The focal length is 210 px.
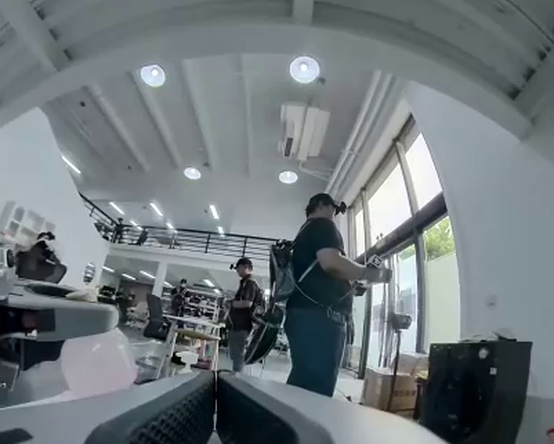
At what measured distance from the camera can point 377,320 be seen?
4.050 m

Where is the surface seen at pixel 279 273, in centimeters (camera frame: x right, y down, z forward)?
(2.5, 32.4, 132.0)

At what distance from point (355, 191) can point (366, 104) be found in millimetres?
2482

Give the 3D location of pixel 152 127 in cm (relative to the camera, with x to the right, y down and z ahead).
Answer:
(-354.1, -303.3, 545.4)

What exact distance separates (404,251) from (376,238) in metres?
0.919

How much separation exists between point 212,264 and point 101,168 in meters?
5.865

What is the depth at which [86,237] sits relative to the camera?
3.512 meters

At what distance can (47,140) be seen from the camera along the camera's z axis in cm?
236.3

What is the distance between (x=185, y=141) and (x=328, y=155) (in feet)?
14.123

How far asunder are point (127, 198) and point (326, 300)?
8.254m

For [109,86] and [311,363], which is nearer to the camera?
[311,363]

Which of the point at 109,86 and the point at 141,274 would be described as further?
the point at 141,274

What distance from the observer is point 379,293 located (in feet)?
14.075

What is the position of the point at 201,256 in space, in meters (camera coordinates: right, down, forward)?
(-2.295, 1.024, 5.977)

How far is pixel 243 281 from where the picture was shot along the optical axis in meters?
2.449

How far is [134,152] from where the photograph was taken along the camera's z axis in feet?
19.057

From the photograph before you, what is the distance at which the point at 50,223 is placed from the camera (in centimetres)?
244.3

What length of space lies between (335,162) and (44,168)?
717.5cm

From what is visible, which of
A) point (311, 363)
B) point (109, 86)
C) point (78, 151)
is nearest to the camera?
point (311, 363)

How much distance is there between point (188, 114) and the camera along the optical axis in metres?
5.325

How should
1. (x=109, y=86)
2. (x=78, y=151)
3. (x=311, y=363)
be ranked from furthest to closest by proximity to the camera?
(x=78, y=151), (x=109, y=86), (x=311, y=363)

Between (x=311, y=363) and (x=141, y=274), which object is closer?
(x=311, y=363)

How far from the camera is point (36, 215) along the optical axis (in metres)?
2.129
